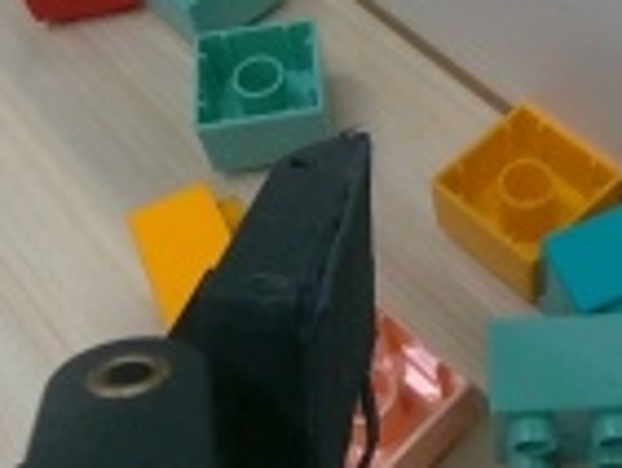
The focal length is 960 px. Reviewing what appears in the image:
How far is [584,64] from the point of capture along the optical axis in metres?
0.19

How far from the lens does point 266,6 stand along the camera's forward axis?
0.28m

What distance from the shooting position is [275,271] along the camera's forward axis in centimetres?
7.7

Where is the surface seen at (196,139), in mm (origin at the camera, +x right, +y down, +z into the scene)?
(-30, -26, 264)

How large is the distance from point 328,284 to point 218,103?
0.592 ft

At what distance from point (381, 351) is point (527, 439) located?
0.04 metres

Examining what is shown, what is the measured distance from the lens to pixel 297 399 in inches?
2.95

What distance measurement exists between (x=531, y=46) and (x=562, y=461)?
90mm

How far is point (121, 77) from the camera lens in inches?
11.04

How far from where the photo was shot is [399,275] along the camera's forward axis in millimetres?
231

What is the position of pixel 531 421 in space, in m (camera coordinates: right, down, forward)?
(0.041, 0.035, 0.178)

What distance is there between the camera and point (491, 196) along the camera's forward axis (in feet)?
0.73

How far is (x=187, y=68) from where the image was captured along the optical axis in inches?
10.95

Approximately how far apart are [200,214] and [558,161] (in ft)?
0.27

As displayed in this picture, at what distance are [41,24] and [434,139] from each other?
127 mm

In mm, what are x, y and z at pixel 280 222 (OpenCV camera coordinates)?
(-2, -1, 85)

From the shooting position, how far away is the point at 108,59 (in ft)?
0.94

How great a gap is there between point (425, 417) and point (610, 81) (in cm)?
7.8
